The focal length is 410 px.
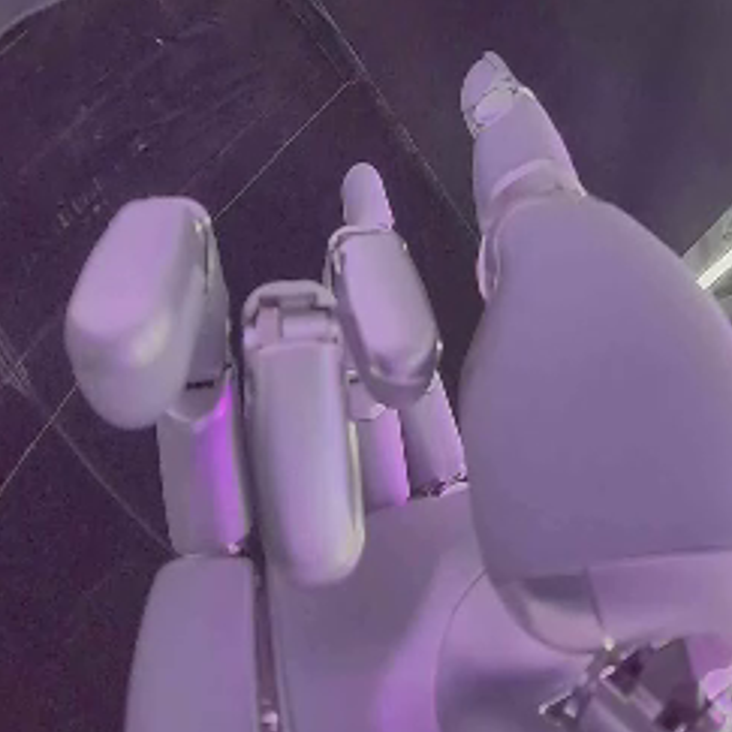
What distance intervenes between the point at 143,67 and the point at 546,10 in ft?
2.866

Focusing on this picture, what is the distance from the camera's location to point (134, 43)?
62.1 centimetres

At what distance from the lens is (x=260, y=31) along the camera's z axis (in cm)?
73.3

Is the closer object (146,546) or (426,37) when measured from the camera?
(146,546)

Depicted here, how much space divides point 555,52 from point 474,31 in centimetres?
20.6

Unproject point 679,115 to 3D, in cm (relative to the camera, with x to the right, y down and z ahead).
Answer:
(81.8, -51.1, 75.9)

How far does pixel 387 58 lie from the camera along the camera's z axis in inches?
32.65

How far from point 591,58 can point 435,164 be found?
1.484ft

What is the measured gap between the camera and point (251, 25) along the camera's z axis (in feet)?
2.373

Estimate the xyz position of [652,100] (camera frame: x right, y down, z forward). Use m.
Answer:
(0.722, -0.531, 0.759)

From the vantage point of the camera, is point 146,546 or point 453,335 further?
point 453,335

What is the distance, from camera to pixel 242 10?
2.343ft

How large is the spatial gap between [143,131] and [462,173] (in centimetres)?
70.7

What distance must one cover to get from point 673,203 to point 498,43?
25.36 inches

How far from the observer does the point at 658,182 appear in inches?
34.07

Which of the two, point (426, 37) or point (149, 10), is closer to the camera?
point (149, 10)

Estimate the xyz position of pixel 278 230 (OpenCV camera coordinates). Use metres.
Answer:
(-0.168, -0.195, 0.745)

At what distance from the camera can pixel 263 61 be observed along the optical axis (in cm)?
73.6

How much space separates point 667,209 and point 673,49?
37.9 centimetres

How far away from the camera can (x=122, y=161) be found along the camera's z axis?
2.049 feet

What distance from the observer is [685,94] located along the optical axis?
0.726 metres
